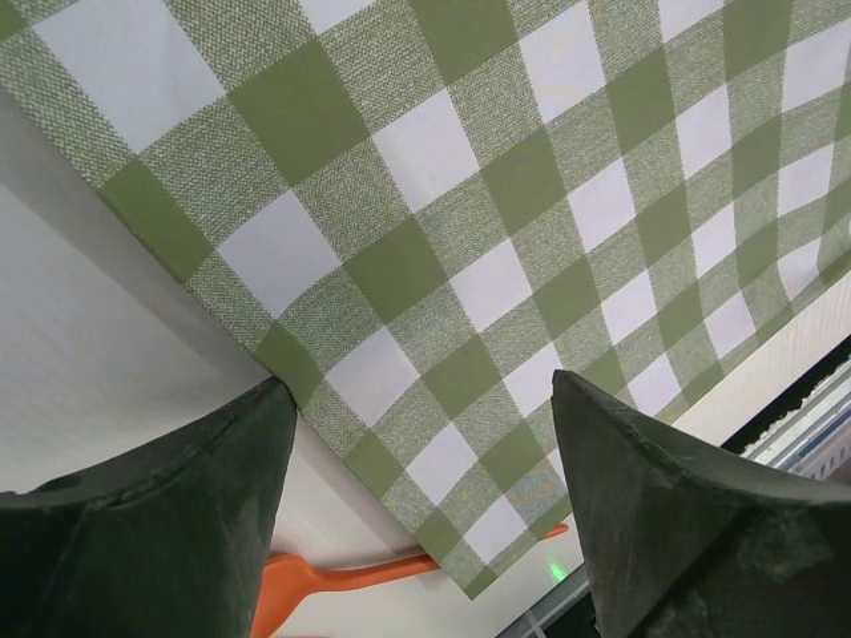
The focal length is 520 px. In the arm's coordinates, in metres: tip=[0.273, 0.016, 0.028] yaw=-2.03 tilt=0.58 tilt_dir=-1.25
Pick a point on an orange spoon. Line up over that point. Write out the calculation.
Orange spoon: at (290, 578)
Going straight down, the gripper lands at: (398, 355)
Offset right in the picture: about -0.045 m
Offset up in the picture: about -0.071 m
Picture right, in the arm's axes = (cos(yaw), sin(yaw)) = (cos(-2.03), sin(-2.03)) = (-0.443, -0.896)
Picture up, in the arm's axes = (-sin(yaw), cos(yaw)) = (0.896, -0.443)
Move = offset right * picture right + offset up * picture up = -0.045 * (-0.443, -0.896) + (-0.071) * (0.896, -0.443) = (-0.044, 0.072) m
Goal = tip + move = (0.273, 0.016) + (-0.044, 0.072) = (0.229, 0.088) m
Distance to move = sqrt((-0.044)^2 + 0.072^2) = 0.084 m
Lined up already (within 0.02 m)? 0.084 >= 0.02, so no
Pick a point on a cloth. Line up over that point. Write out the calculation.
Cloth: at (432, 205)
Going straight down, the gripper lands at: (398, 355)
Offset right in the picture: about 0.013 m
Offset up in the picture: about 0.046 m
Picture right, in the arm's axes = (cos(yaw), sin(yaw)) = (cos(-2.03), sin(-2.03)) = (-0.443, -0.896)
Picture up, in the arm's axes = (-sin(yaw), cos(yaw)) = (0.896, -0.443)
Move = offset right * picture right + offset up * picture up = 0.013 * (-0.443, -0.896) + 0.046 * (0.896, -0.443) = (0.035, -0.032) m
Goal = tip + move = (0.273, 0.016) + (0.035, -0.032) = (0.308, -0.016) m
Distance to move = sqrt(0.035^2 + (-0.032)^2) = 0.047 m
Lined up already (within 0.02 m)? 0.047 >= 0.02, so no
